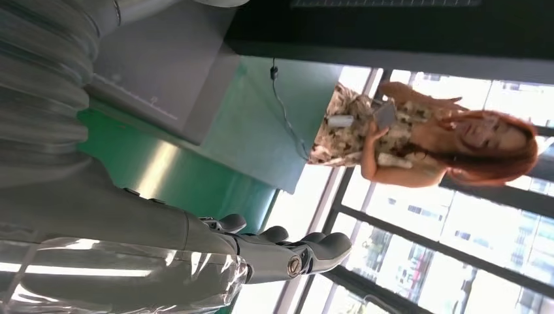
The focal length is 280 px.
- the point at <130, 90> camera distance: 27.4 cm.
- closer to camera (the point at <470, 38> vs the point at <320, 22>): The point at <470, 38>.
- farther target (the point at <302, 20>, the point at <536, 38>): The point at <302, 20>.
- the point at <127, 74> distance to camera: 26.8 cm.
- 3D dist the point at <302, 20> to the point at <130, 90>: 18.7 cm.
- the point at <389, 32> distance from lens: 23.9 cm.
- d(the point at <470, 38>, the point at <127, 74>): 29.3 cm.
